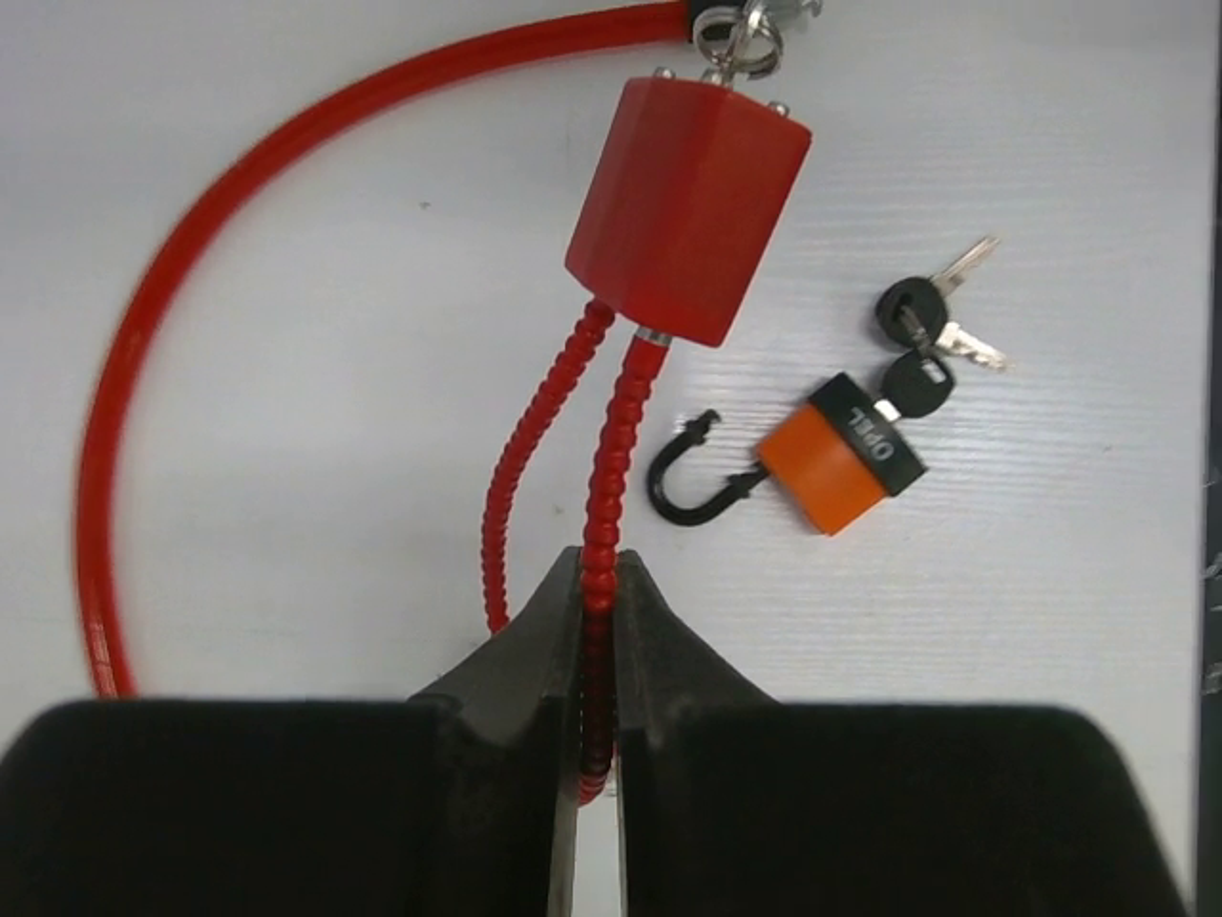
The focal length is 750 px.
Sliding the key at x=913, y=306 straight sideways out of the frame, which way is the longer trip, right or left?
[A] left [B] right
A
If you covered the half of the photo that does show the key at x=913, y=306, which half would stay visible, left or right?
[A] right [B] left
B
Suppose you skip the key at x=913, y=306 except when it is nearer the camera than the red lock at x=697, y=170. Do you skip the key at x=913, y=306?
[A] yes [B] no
A
